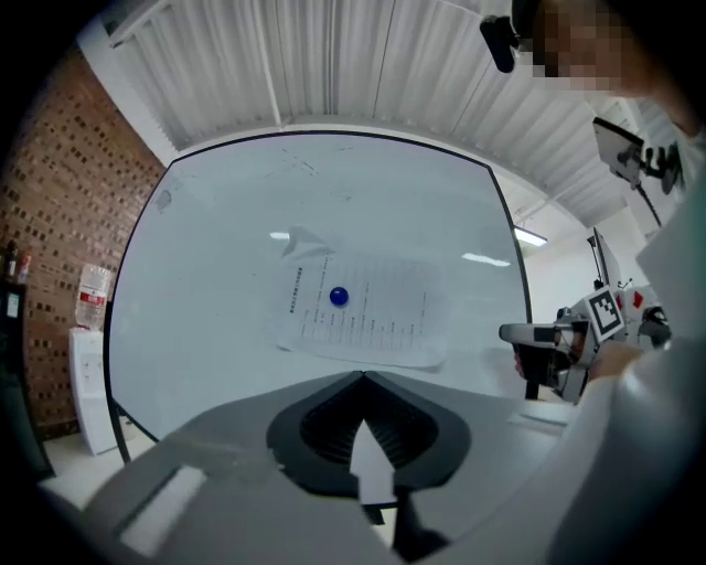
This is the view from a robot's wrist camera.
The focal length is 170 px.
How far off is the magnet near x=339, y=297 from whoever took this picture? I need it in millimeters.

253 millimetres

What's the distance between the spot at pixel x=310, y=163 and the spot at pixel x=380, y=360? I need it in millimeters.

419 millimetres

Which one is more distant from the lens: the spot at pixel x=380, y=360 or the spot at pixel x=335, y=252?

The spot at pixel x=335, y=252

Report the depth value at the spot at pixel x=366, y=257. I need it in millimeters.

276 millimetres

